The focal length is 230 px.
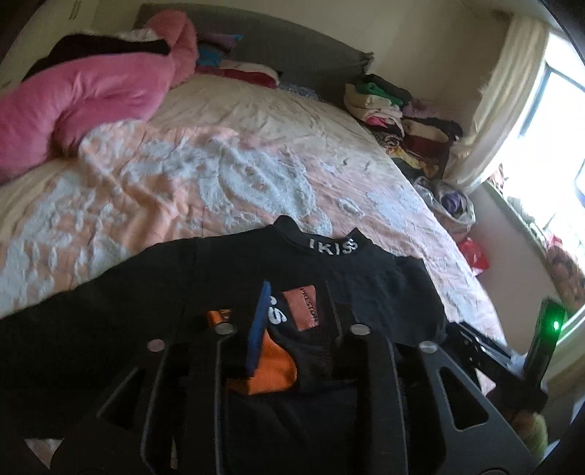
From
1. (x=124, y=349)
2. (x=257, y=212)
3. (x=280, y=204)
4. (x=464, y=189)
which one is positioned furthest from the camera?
(x=464, y=189)

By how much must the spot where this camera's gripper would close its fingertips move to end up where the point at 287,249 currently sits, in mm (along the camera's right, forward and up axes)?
(-5, 146, 15)

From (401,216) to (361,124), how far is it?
1.210 meters

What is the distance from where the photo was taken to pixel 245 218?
0.309 meters

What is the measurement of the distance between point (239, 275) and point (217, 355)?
0.545 ft

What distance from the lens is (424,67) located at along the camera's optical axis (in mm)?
1611

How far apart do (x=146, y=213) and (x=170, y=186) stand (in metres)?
0.067

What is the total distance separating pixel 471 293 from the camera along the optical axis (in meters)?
0.405

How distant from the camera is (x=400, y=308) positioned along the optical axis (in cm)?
28.3

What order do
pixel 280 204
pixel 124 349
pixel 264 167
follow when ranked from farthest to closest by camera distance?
pixel 264 167
pixel 280 204
pixel 124 349

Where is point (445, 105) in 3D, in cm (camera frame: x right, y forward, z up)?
(149.2, 154.7, 123.6)

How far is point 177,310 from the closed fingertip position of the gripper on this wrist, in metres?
0.113

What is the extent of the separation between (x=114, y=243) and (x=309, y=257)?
23.7 centimetres

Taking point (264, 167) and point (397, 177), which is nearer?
point (264, 167)

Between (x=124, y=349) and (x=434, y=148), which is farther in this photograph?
(x=434, y=148)

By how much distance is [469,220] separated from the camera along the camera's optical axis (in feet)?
3.960

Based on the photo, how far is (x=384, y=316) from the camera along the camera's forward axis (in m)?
0.263

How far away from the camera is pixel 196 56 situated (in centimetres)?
103.4

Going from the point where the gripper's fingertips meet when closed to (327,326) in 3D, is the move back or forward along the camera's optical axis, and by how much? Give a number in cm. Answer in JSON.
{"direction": "back", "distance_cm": 4.9}

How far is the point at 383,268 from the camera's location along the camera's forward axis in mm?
328

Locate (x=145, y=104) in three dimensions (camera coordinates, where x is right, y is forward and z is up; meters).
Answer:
(-0.349, 0.390, 0.307)

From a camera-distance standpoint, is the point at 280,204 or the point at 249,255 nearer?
the point at 249,255

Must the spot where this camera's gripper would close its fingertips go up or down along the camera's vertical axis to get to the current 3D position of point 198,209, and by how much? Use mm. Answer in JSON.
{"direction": "up", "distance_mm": 67}

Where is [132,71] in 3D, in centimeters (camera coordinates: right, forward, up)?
(-38.2, 32.7, 38.8)

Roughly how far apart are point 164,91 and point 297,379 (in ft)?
2.318

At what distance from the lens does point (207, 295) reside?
0.638 feet

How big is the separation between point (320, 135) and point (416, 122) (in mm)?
1158
